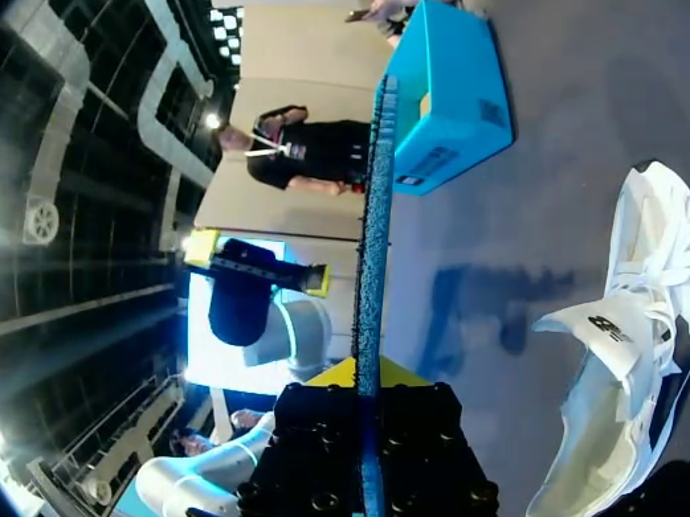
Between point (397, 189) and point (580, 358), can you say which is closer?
point (580, 358)

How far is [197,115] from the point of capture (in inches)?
169.40

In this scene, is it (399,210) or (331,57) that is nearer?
(399,210)

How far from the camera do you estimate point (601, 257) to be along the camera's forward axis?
188 mm

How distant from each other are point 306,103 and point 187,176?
360.4 cm

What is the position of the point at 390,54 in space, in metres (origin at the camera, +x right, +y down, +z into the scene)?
(0.340, -1.719, 1.872)

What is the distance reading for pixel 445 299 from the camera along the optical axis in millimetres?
519

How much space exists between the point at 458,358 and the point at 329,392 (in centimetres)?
44.4

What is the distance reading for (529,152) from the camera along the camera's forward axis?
0.982 feet

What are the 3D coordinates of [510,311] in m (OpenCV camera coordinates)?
(0.225, 0.074, 0.329)

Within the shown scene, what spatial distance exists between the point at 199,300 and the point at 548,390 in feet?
6.301

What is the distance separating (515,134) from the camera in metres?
0.323

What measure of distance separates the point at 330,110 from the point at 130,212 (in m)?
3.485

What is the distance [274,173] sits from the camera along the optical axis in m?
1.785

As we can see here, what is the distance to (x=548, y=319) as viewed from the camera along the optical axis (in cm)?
9.5

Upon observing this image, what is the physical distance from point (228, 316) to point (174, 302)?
17.692 ft

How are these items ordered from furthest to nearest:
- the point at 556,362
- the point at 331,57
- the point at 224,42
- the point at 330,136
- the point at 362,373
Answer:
the point at 224,42 > the point at 331,57 > the point at 330,136 > the point at 556,362 > the point at 362,373

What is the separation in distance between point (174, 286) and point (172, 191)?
5.734ft

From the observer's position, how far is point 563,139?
0.233 m

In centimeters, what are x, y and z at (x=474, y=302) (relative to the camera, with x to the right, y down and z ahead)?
(21.3, 7.3, 42.1)

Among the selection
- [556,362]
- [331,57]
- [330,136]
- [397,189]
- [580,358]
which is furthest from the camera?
[331,57]

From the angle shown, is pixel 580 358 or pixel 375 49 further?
pixel 375 49

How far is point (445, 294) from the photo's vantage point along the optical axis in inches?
20.65
